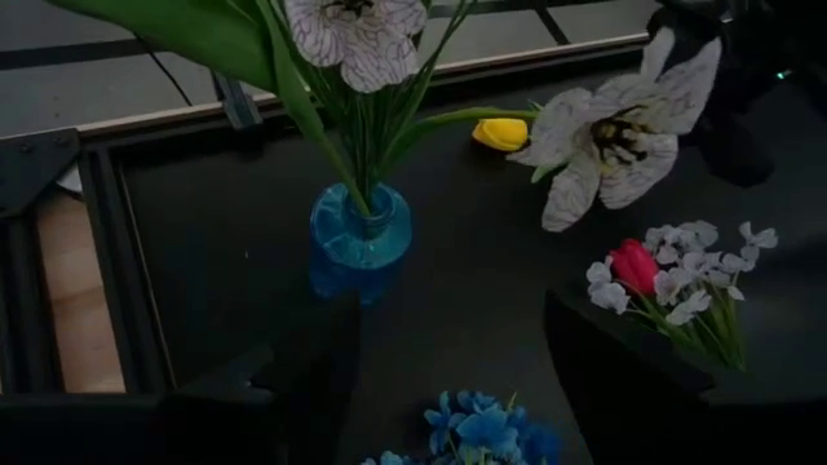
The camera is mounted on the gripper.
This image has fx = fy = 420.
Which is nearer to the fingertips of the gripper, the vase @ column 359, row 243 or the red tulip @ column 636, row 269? vase
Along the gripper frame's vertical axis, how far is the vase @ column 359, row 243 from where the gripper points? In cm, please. down: 2.9
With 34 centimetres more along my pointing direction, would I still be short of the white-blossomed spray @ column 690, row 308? No.
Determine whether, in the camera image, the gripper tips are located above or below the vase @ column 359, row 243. Below.
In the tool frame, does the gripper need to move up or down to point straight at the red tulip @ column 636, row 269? down
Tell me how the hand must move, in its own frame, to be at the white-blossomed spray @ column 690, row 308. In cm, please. right: 21.2, down: 11.5, forward: 20.1
